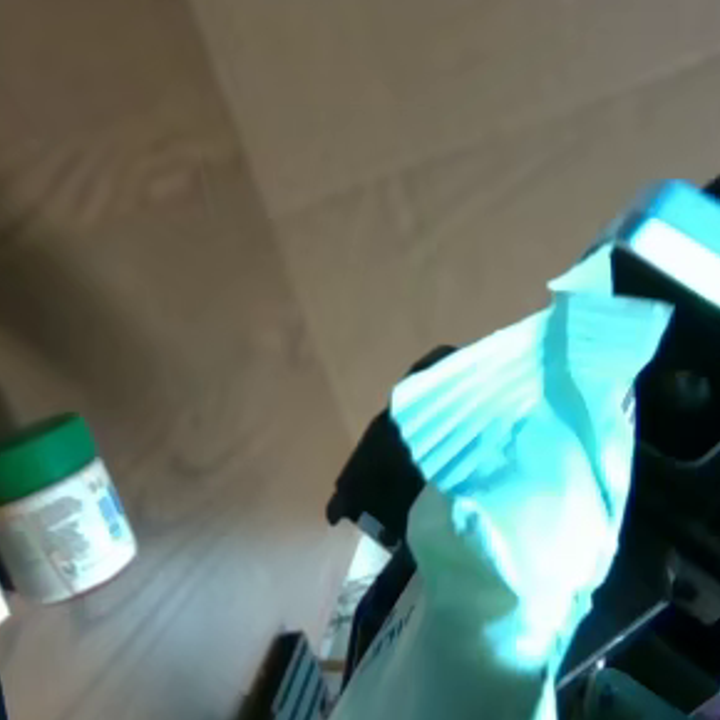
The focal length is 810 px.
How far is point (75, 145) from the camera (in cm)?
59.2
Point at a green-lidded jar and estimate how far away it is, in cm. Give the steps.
Pixel: (38, 485)
Edge pixels: (14, 437), (85, 590)
Size in pixels = √((85 - 14)² + (590 - 437)²) = 169 px
Real size ≈ 8.4 cm
Distance = focal length · real size / size in pixels = 810 · 8.4 / 169 = 40.3 cm
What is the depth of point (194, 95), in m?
0.815
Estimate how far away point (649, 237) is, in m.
0.139
